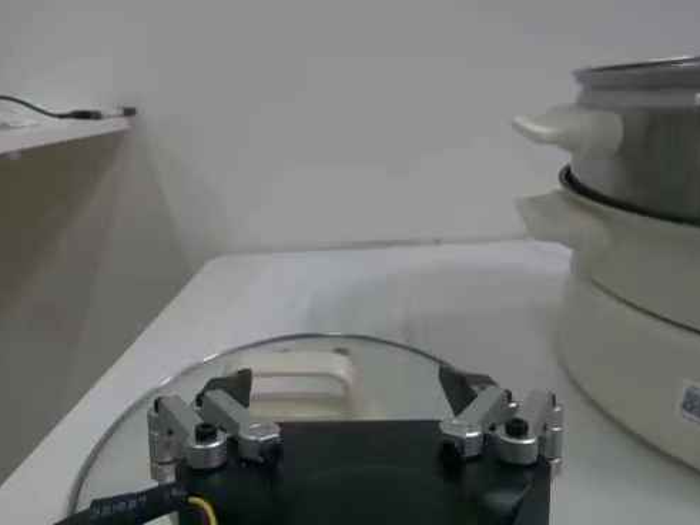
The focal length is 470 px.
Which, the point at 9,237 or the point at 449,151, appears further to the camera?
the point at 9,237

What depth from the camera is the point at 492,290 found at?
527 mm

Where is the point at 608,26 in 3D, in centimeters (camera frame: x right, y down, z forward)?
(30.7, -28.1, 58.3)

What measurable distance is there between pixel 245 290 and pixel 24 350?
539 millimetres

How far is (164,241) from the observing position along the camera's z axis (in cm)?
73.0

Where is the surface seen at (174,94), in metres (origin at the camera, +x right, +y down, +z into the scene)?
(-0.250, -0.238, 0.655)

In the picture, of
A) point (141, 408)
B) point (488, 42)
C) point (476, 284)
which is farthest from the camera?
point (488, 42)

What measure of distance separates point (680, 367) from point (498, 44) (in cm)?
47.2

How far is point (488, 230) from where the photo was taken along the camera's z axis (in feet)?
2.22

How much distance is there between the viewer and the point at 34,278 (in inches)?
30.36

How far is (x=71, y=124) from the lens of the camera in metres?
0.54

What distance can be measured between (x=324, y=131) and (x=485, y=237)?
0.27 metres

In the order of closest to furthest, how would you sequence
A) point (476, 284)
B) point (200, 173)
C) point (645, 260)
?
point (645, 260), point (476, 284), point (200, 173)

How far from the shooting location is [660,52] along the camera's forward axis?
0.59 m

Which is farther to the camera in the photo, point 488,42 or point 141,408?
point 488,42

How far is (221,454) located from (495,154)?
1.924 feet

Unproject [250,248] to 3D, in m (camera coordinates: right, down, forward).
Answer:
(-0.155, -0.021, 0.720)

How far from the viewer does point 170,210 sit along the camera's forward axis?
28.04 inches

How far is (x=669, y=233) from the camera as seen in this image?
0.24m

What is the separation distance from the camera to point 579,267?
32.6cm

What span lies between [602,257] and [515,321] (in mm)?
176

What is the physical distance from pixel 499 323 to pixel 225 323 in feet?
0.93

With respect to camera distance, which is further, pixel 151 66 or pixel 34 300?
pixel 34 300
